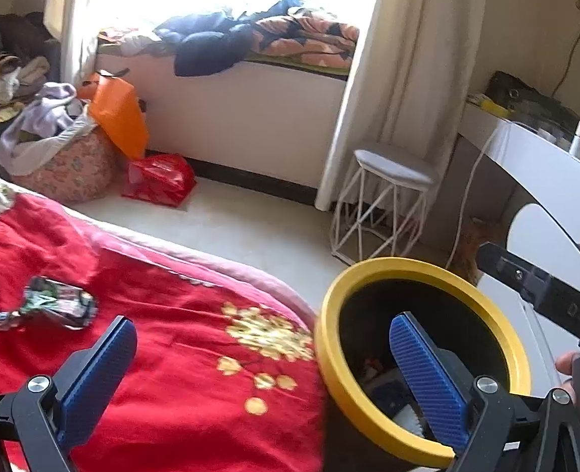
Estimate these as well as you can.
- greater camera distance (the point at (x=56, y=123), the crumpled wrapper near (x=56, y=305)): the point at (x=56, y=123)
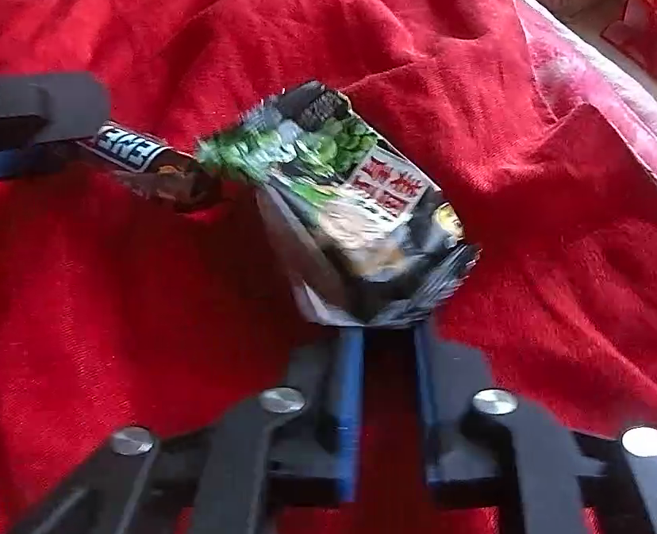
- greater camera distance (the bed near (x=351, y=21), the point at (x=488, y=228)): the bed near (x=351, y=21)
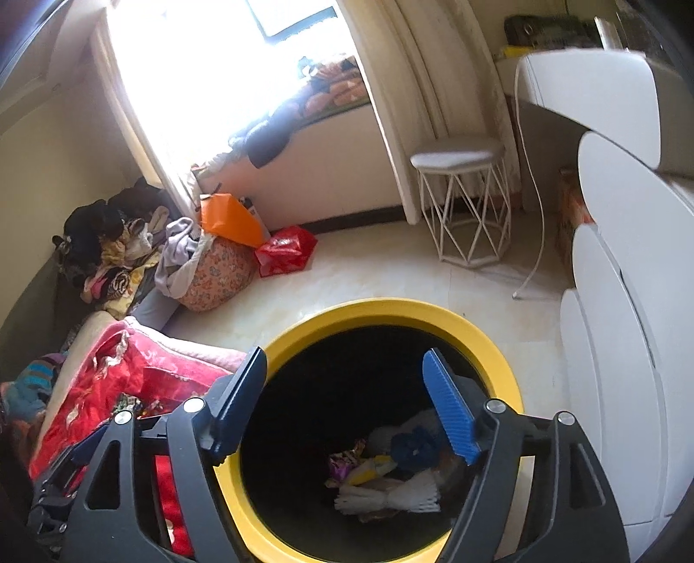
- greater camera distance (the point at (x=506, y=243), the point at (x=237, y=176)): the point at (x=237, y=176)
